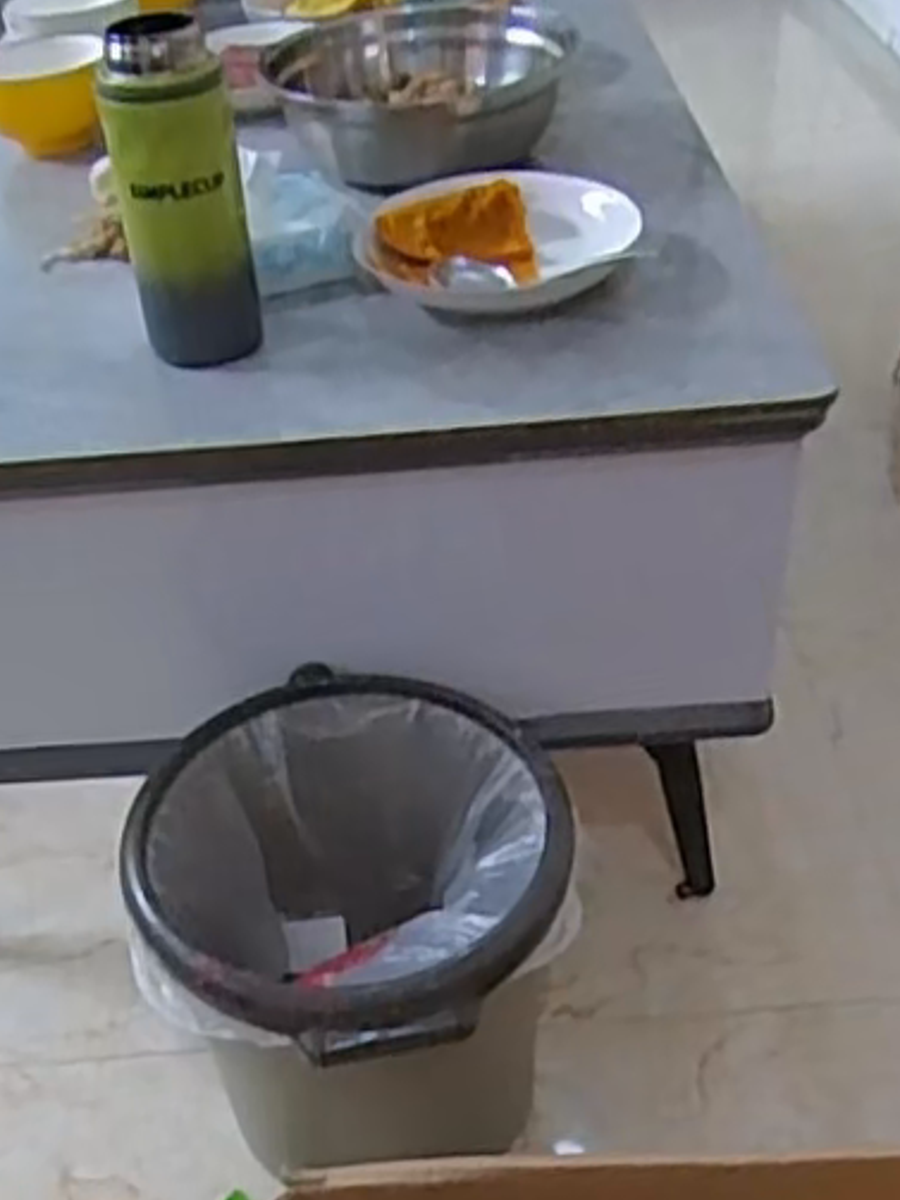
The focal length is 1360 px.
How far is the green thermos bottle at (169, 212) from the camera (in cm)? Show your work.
Endpoints: (146, 12), (213, 366)
True size ≈ 22.4 cm
Size in the image = √((213 − 146)² + (366 − 12)²) = 360 px
Distance = focal length × true size / size in the image = 1360 × 22.4 / 360 = 84.6 cm
